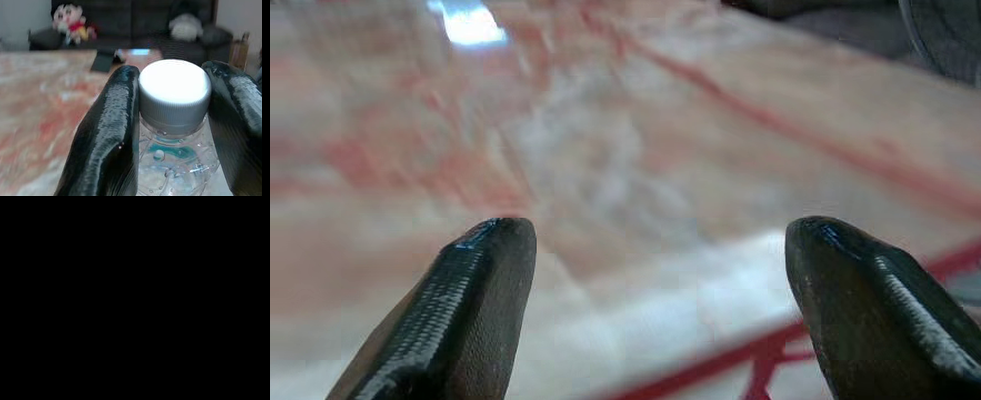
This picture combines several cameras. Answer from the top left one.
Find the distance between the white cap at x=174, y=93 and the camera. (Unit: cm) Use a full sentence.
Measured from the camera, the white cap at x=174, y=93 is 8.0 cm away.

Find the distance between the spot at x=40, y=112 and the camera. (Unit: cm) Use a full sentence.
Measured from the camera, the spot at x=40, y=112 is 49.3 cm away.

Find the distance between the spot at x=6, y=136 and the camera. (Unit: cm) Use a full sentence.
Measured from the camera, the spot at x=6, y=136 is 42.4 cm away.

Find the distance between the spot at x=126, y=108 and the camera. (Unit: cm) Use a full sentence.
Measured from the camera, the spot at x=126, y=108 is 6.4 cm away.

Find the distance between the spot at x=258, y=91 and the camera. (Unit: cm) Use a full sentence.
Measured from the camera, the spot at x=258, y=91 is 6.5 cm away.

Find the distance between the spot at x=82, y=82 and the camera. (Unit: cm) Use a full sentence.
Measured from the camera, the spot at x=82, y=82 is 62.1 cm away.

